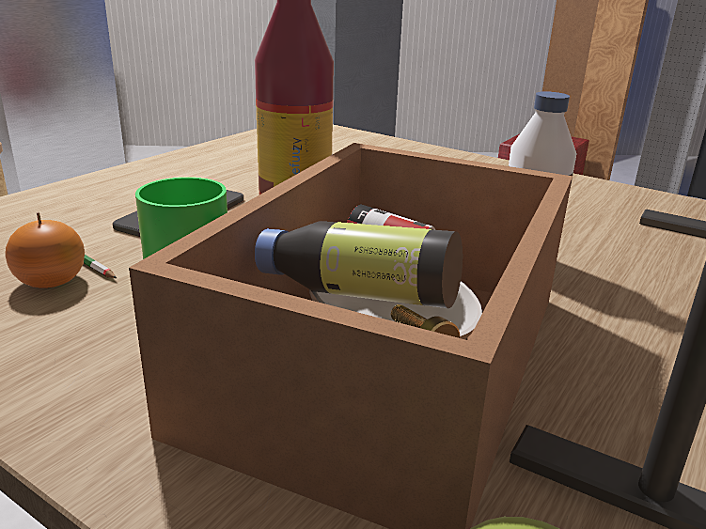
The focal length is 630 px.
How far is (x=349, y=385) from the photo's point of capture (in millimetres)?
313

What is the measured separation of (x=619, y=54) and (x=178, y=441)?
6.626 feet

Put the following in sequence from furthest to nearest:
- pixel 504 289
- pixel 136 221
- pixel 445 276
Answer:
pixel 136 221 > pixel 445 276 > pixel 504 289

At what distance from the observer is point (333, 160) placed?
0.54m

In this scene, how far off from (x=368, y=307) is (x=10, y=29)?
6.978ft

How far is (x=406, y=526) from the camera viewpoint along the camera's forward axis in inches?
13.18

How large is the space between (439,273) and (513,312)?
0.173 feet

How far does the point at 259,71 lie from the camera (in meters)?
0.59

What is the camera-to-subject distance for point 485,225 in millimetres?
556

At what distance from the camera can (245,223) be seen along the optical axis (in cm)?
42.0

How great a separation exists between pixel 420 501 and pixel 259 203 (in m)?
0.23

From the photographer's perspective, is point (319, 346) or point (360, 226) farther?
point (360, 226)

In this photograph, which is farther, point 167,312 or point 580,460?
point 580,460

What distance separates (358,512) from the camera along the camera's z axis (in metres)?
0.35

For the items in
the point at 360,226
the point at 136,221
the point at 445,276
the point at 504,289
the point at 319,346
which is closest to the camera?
the point at 319,346

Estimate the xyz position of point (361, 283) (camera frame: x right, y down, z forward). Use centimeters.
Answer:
(0.5, 1.1, 37.8)

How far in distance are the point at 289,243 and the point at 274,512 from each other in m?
0.16

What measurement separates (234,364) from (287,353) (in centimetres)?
3.7

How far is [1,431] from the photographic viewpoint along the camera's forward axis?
15.73 inches

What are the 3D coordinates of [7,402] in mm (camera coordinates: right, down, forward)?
(-231, 92, 425)

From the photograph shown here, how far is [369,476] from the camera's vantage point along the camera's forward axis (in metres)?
0.33

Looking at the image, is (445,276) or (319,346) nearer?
(319,346)

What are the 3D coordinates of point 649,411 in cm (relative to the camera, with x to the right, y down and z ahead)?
(20.6, 10.2, 43.7)
